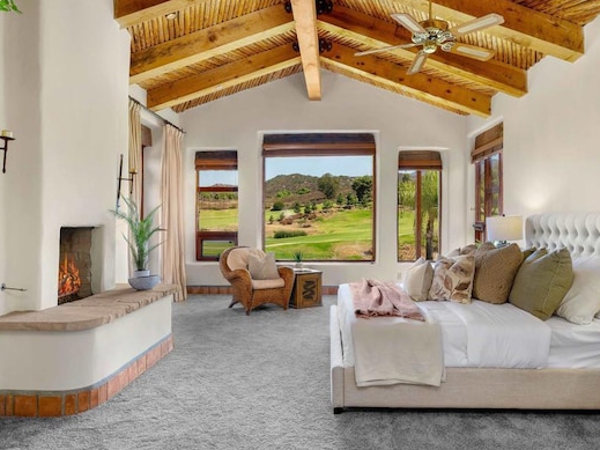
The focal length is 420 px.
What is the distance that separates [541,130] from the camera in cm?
423

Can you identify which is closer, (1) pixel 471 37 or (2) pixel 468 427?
(2) pixel 468 427

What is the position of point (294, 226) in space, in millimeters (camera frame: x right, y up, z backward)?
(-91, -18, -7212)

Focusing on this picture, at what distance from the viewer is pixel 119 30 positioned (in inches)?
149

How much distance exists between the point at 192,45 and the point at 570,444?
15.5ft

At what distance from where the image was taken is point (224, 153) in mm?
7022

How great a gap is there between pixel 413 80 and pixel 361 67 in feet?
2.42

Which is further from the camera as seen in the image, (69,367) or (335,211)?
(335,211)

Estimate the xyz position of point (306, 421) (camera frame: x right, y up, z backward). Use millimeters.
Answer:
(43, -1141, -2451)

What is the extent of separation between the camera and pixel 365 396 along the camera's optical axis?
253cm

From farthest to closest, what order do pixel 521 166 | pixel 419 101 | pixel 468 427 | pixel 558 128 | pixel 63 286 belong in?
pixel 419 101 → pixel 521 166 → pixel 558 128 → pixel 63 286 → pixel 468 427

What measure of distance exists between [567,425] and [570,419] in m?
0.09

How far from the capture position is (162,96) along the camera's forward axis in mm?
5642

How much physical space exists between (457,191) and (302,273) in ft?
9.98

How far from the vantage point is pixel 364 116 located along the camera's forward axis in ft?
22.0

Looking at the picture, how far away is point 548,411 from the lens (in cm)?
251

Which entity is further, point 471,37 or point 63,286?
point 471,37

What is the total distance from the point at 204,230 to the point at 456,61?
15.1 feet

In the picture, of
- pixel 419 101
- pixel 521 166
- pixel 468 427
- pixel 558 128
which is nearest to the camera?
pixel 468 427

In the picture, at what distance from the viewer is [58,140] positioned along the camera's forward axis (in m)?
2.96

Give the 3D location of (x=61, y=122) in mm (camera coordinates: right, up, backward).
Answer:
(-1663, 722, -3005)

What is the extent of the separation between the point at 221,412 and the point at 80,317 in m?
1.05

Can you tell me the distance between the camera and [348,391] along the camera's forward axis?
253 centimetres
